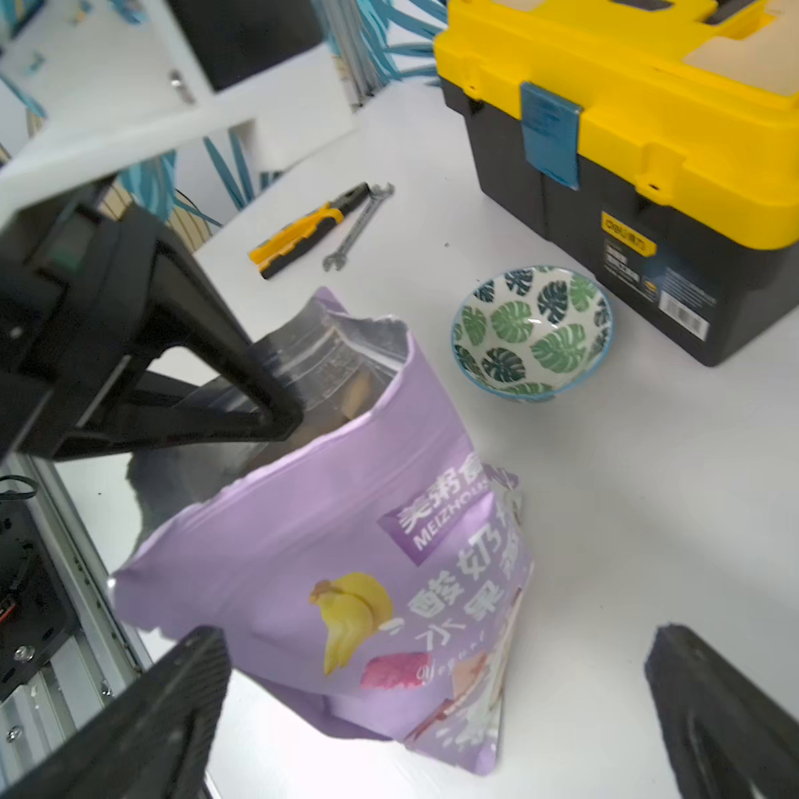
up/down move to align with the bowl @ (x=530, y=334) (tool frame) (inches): down: 2
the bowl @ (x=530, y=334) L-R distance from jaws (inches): right: 3
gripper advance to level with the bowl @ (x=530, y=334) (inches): 12
